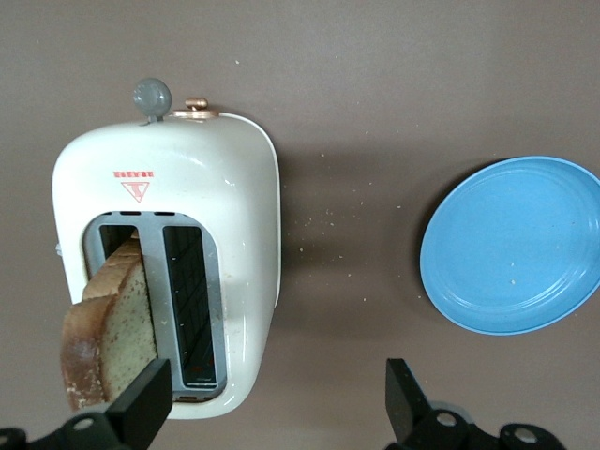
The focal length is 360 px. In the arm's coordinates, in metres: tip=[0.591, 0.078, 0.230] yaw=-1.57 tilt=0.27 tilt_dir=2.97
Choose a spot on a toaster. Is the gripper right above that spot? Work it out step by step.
Toaster: at (186, 178)
Going straight down, the gripper lands at: (303, 209)
Offset right in the picture ≈ -0.062 m
Offset up in the picture ≈ 0.070 m
Picture right, in the arm's axes = (cos(yaw), sin(yaw)) = (cos(-1.57), sin(-1.57)) = (0.001, -1.000)
Picture up, in the arm's axes = (-sin(yaw), cos(yaw)) = (1.000, 0.001)
Move = offset right × picture right + offset up × picture up = -0.062 × (0.001, -1.000) + 0.070 × (1.000, 0.001) = (0.070, 0.062) m
Target = tip + move = (0.591, 0.078) + (0.070, 0.062) = (0.661, 0.140) m
Length of the move = √(0.070² + 0.062²) = 0.094 m
Lined up (within 0.02 m)? 0.094 ≥ 0.02, so no
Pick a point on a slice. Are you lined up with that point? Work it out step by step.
Slice: at (107, 347)
Going straight down, the gripper lands at: (303, 209)
Offset right in the picture ≈ -0.097 m
Offset up in the picture ≈ -0.010 m
Picture right, in the arm's axes = (cos(yaw), sin(yaw)) = (cos(-1.57), sin(-1.57)) = (0.001, -1.000)
Picture up, in the arm's axes = (-sin(yaw), cos(yaw)) = (1.000, 0.001)
Move = offset right × picture right + offset up × picture up = -0.097 × (0.001, -1.000) + (-0.010) × (1.000, 0.001) = (-0.010, 0.097) m
Target = tip + move = (0.591, 0.078) + (-0.010, 0.097) = (0.581, 0.175) m
Length of the move = √((-0.010)² + 0.097²) = 0.098 m
Lined up (within 0.02 m)? 0.098 ≥ 0.02, so no
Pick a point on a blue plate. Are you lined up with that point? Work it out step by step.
Blue plate: at (511, 247)
Going straight down, the gripper lands at: (303, 209)
Offset right in the picture ≈ 0.224 m
Offset up in the picture ≈ -0.044 m
Picture right, in the arm's axes = (cos(yaw), sin(yaw)) = (cos(-1.57), sin(-1.57)) = (0.001, -1.000)
Picture up, in the arm's axes = (-sin(yaw), cos(yaw)) = (1.000, 0.001)
Move = offset right × picture right + offset up × picture up = 0.224 × (0.001, -1.000) + (-0.044) × (1.000, 0.001) = (-0.044, -0.224) m
Target = tip + move = (0.591, 0.078) + (-0.044, -0.224) = (0.547, -0.146) m
Length of the move = √((-0.044)² + (-0.224)²) = 0.228 m
Lined up (within 0.02 m)? 0.228 ≥ 0.02, so no
